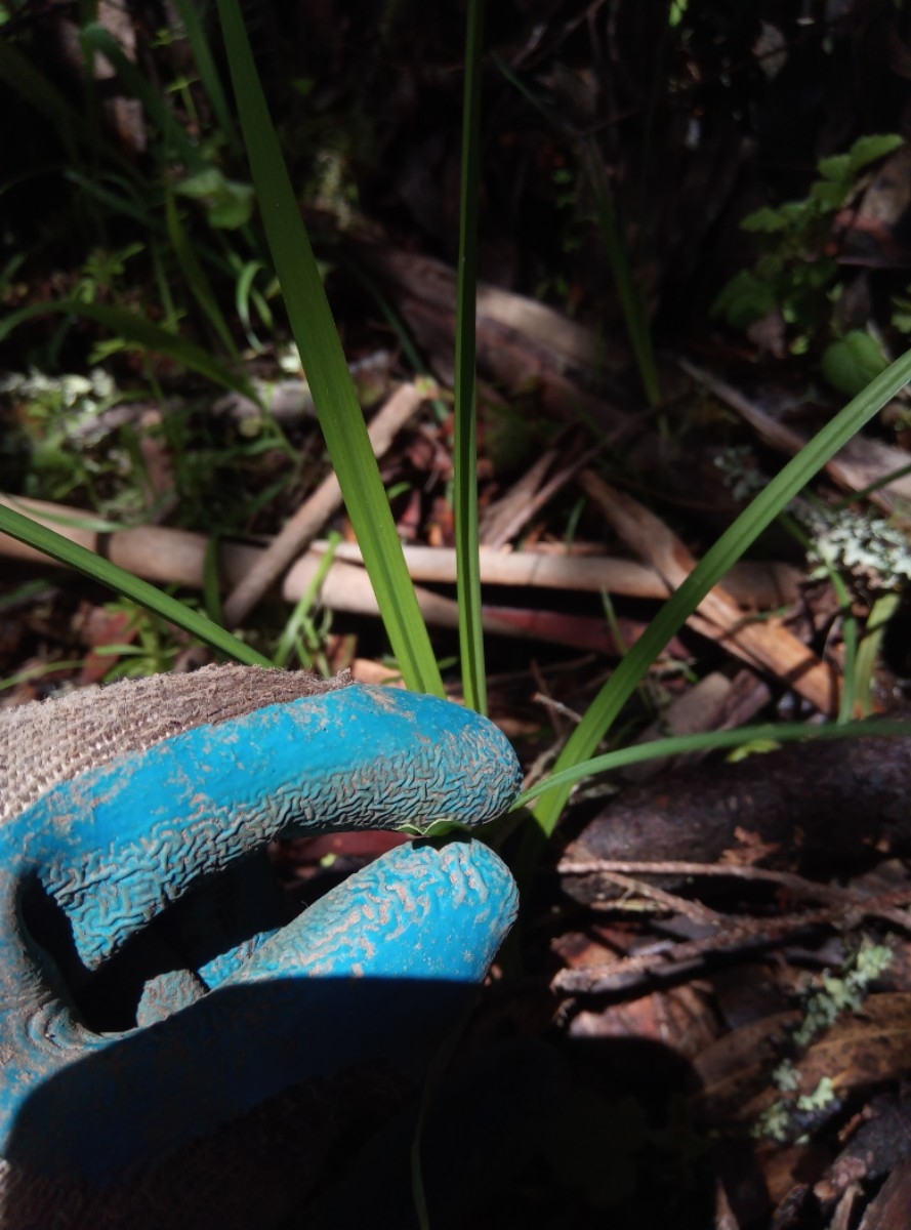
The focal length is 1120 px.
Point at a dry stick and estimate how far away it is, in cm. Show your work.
Pixel: (589, 574)
Endpoints: (313, 548), (795, 589)
Size in the image = √((795 - 313)² + (589 - 548)²) = 484 px
True size ≈ 13.5 cm
Depth = focal length × true size / size in the image = 1120 × 13.5 / 484 = 31.2 cm
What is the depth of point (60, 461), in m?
0.361
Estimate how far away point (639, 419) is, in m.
0.332
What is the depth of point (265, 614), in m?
0.333
